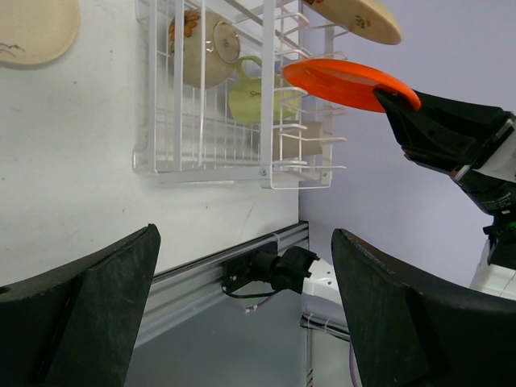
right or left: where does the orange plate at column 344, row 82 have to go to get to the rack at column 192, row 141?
left
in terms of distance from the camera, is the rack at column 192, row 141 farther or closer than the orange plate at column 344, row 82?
farther
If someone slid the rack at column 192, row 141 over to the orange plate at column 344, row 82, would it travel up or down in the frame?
up
